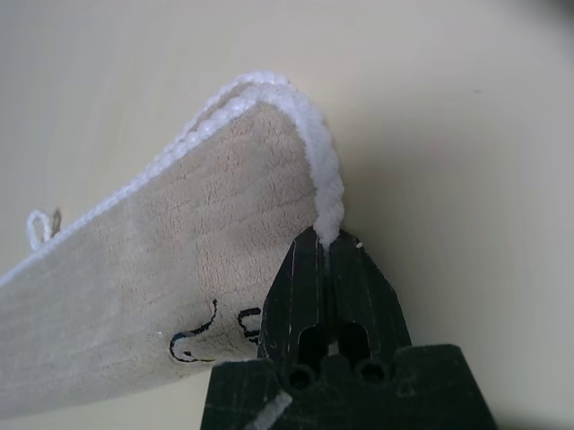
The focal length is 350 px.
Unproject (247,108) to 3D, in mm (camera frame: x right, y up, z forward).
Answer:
(-13, 41, 136)

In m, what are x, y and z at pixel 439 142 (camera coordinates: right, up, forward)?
(0.047, 0.021, 0.104)

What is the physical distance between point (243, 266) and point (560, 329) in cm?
9.4

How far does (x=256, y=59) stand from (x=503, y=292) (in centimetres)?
12.8

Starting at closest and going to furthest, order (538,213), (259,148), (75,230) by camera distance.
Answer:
(538,213) < (259,148) < (75,230)

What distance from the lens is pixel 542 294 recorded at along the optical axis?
0.277ft

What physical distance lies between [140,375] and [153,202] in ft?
0.266

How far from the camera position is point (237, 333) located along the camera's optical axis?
0.441 feet

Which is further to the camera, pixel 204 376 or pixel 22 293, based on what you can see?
pixel 22 293

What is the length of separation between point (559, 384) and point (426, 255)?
4.1 centimetres

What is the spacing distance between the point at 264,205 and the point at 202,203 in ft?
0.101

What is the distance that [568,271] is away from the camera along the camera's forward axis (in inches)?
3.25

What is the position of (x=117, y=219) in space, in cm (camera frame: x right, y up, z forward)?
(-8.2, -0.2, 17.6)

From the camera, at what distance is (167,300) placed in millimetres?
151

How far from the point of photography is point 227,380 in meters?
0.063

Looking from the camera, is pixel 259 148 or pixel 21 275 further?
pixel 21 275

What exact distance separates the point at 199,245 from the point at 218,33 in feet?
0.342

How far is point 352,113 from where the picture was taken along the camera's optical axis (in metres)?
0.122

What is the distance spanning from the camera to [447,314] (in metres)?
0.095

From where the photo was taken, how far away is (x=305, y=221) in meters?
0.121

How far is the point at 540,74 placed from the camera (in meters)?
0.092

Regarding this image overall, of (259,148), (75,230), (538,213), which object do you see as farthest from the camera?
(75,230)

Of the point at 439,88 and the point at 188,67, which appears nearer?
the point at 439,88
